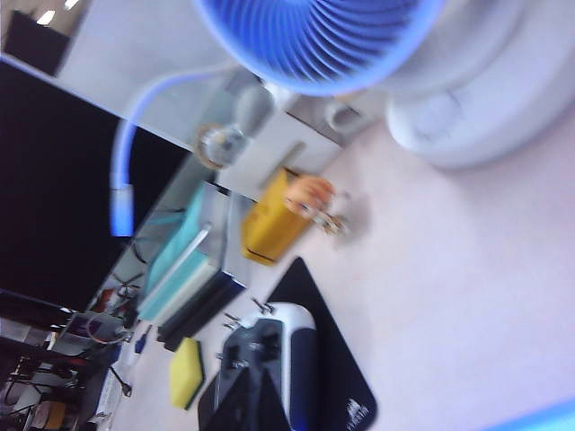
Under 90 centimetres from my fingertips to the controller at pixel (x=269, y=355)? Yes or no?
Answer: yes
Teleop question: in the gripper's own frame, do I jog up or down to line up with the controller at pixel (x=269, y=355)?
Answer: down
